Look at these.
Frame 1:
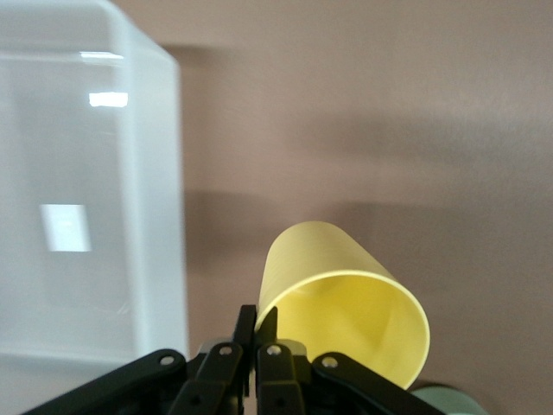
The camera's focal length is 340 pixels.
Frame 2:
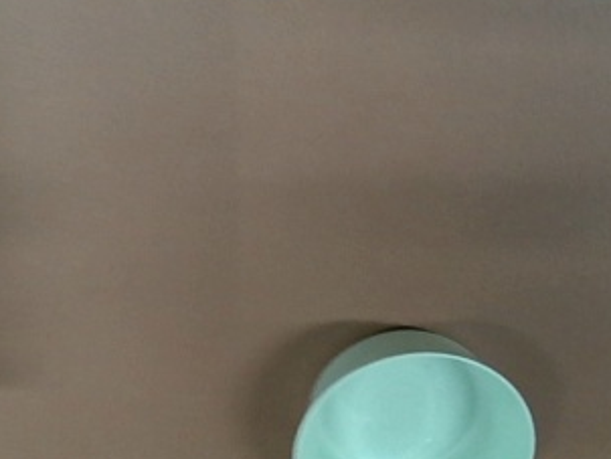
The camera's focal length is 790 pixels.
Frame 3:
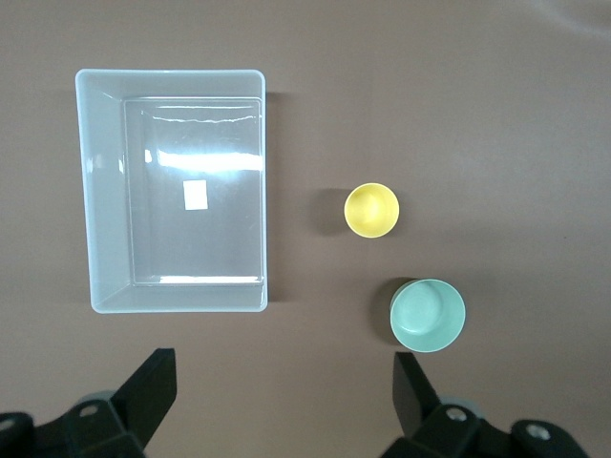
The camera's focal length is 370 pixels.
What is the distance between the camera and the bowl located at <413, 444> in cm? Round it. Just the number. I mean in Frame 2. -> 44
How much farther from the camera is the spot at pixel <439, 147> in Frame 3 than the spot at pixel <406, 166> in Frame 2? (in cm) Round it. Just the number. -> 21
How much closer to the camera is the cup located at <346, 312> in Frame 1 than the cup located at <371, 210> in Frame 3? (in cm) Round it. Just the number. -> 39
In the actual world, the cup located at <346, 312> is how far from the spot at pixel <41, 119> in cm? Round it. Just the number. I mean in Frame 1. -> 29
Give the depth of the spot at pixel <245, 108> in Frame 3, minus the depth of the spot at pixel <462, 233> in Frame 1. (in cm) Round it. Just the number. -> 29
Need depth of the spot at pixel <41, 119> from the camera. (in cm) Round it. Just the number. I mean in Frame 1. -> 28
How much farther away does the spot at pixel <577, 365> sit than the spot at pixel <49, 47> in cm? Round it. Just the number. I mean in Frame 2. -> 8
